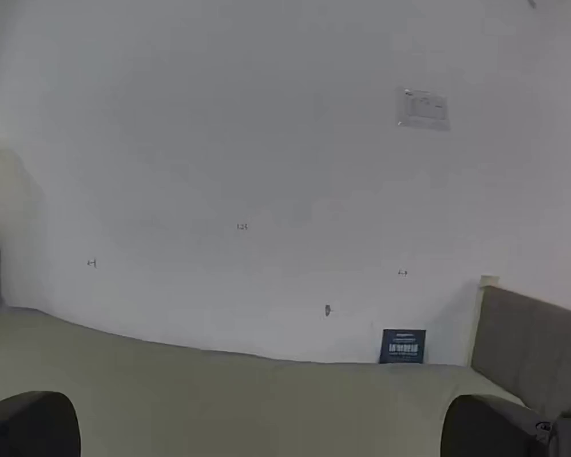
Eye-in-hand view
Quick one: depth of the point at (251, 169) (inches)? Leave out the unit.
47.4
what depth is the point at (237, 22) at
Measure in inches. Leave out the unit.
47.9
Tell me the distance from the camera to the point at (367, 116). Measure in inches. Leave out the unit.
46.9
